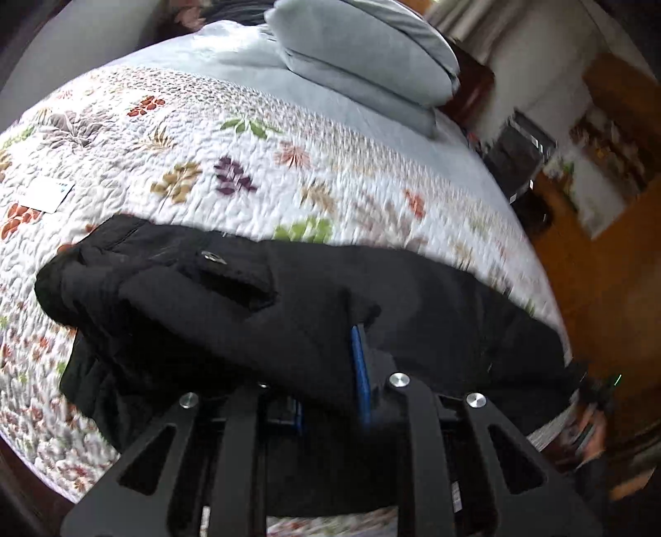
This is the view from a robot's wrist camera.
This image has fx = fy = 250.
Operator: In this image, which is closer: pixel (428, 133) or pixel (167, 195)?
(A) pixel (167, 195)
(B) pixel (428, 133)
Robot: A
Operator: What depth does the camera see pixel (172, 93) at?
(A) 37.7 cm
(B) 77.4 cm
(C) 18.3 cm
(D) 159.2 cm
Robot: A
Operator: Pixel (393, 79): more than 30 cm from the lens or not?
(A) Yes
(B) No
Robot: A
Operator: closer one? pixel (283, 79) / pixel (538, 196)
(A) pixel (283, 79)
(B) pixel (538, 196)
Robot: A
Operator: the depth at pixel (310, 77)?
(A) 613.1 cm
(B) 293.7 cm
(C) 140.7 cm
(D) 67.4 cm
Robot: D
Operator: I want to know how far pixel (172, 93) is from pixel (538, 196).
(A) 306.9 cm
(B) 201.1 cm
(C) 131.8 cm
Robot: B
